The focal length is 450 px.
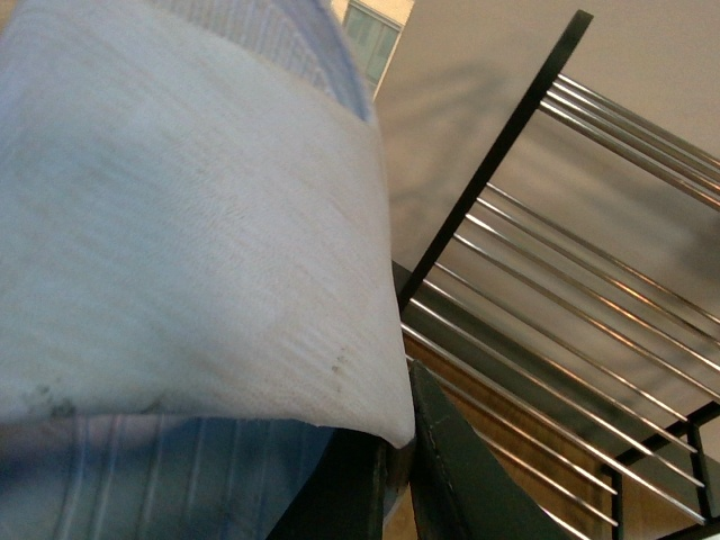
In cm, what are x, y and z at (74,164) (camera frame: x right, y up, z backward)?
(-4.1, 1.6, -6.3)

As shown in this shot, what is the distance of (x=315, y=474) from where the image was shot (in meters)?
0.06

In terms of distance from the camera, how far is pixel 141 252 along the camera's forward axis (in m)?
0.06

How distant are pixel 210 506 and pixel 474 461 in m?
0.05

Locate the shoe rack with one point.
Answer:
[540,259]

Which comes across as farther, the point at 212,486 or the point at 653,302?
the point at 653,302

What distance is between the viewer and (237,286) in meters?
0.06

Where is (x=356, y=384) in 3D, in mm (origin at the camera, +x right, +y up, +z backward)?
(-1, -16, -67)

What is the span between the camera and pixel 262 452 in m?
0.09

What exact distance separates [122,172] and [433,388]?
60mm

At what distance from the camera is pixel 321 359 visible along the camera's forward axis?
0.213ft

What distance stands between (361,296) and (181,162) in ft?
0.11

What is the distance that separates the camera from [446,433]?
0.07 metres

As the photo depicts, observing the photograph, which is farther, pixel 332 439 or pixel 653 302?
pixel 653 302

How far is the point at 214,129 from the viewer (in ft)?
0.22

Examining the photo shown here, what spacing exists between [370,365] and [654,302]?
599mm

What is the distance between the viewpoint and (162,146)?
6.5cm
